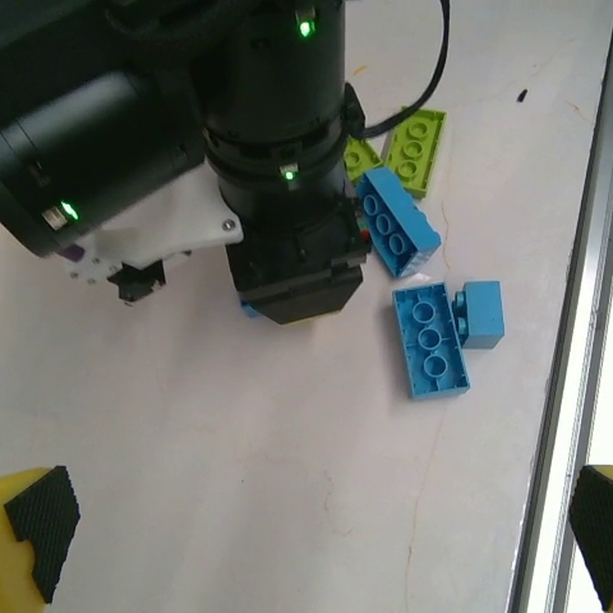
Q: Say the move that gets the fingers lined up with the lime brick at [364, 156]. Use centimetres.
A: right by 3.3 and up by 1.5
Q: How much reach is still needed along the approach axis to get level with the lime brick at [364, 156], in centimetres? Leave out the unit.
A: 28.8
